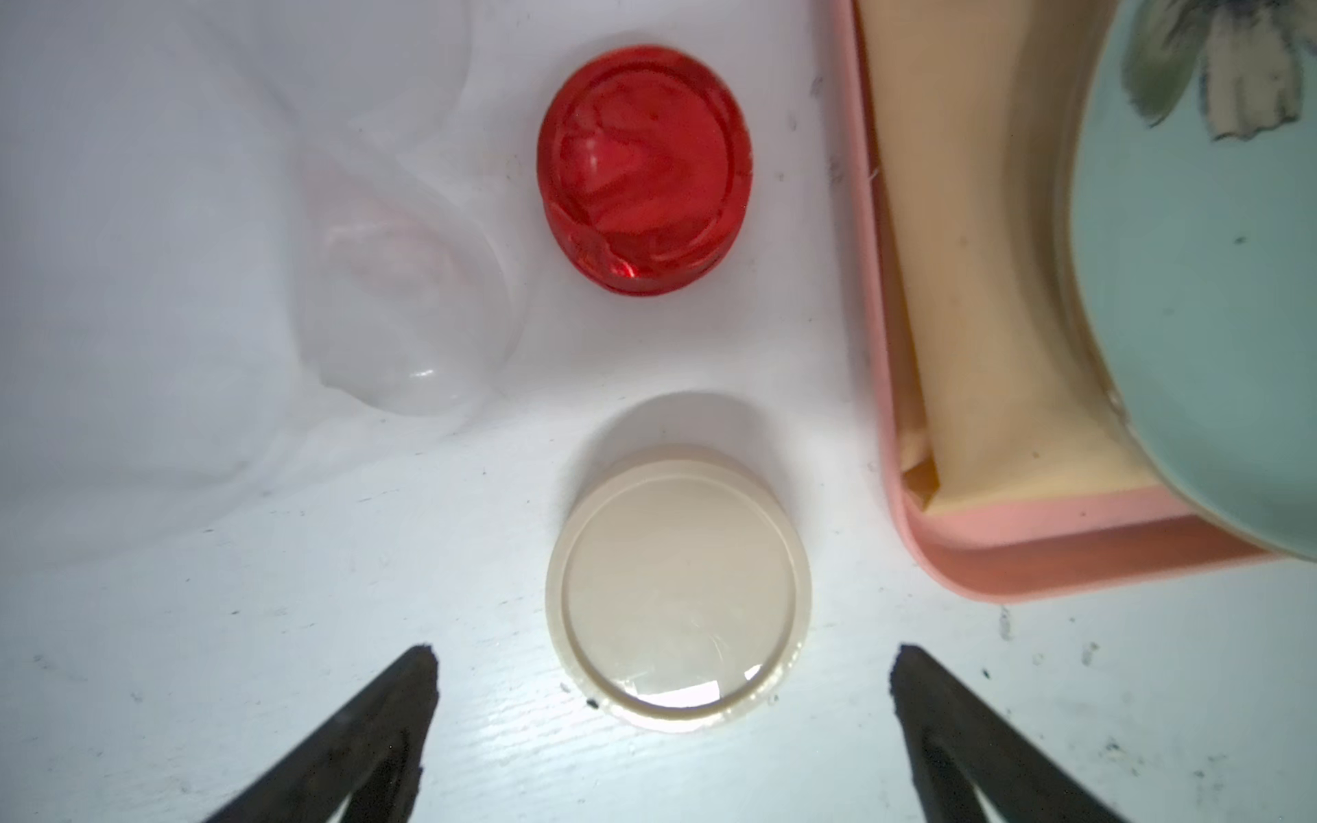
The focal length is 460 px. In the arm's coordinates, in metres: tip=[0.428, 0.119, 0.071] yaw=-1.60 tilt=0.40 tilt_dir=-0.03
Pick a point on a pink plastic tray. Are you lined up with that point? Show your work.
Pink plastic tray: at (1053, 546)
Going straight down, the gripper lands at: (663, 572)
Error right in the image ≈ 0.128 m
Error up in the image ≈ 0.006 m
Image right, in the arm's axes = (cos(yaw), sin(yaw)) = (cos(-1.60), sin(-1.60)) = (-0.029, -1.000)
Image up, in the arm's axes = (-sin(yaw), cos(yaw)) = (1.000, -0.029)
Move = error right × image right + error up × image up = 0.128 × (-0.029, -1.000) + 0.006 × (1.000, -0.029) = (0.002, -0.128) m
Target = tip + move = (0.428, 0.119) + (0.002, -0.128) = (0.430, -0.009) m
Distance to move = √(0.002² + (-0.128)²) = 0.128 m
Lined up (within 0.02 m)? 0.128 ≥ 0.02, so no
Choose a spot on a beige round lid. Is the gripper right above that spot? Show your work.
Beige round lid: at (679, 567)
Going straight down, the gripper lands at: (663, 572)
Error right in the image ≈ 0.005 m
Error up in the image ≈ 0.001 m
Image right, in the arm's axes = (cos(yaw), sin(yaw)) = (cos(-1.60), sin(-1.60)) = (-0.029, -1.000)
Image up, in the arm's axes = (-sin(yaw), cos(yaw)) = (1.000, -0.029)
Move = error right × image right + error up × image up = 0.005 × (-0.029, -1.000) + 0.001 × (1.000, -0.029) = (0.001, -0.005) m
Target = tip + move = (0.428, 0.119) + (0.001, -0.005) = (0.429, 0.114) m
Distance to move = √(0.001² + (-0.005)²) = 0.005 m
Lined up (within 0.02 m)? 0.005 < 0.02, so yes
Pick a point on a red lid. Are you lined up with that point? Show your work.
Red lid: at (642, 132)
Going straight down, the gripper lands at: (663, 572)
Error right in the image ≈ -0.008 m
Error up in the image ≈ 0.121 m
Image right, in the arm's axes = (cos(yaw), sin(yaw)) = (cos(-1.60), sin(-1.60)) = (-0.029, -1.000)
Image up, in the arm's axes = (-sin(yaw), cos(yaw)) = (1.000, -0.029)
Move = error right × image right + error up × image up = -0.008 × (-0.029, -1.000) + 0.121 × (1.000, -0.029) = (0.121, 0.004) m
Target = tip + move = (0.428, 0.119) + (0.121, 0.004) = (0.549, 0.123) m
Distance to move = √(0.121² + 0.004²) = 0.121 m
Lined up (within 0.02 m)? 0.121 ≥ 0.02, so no
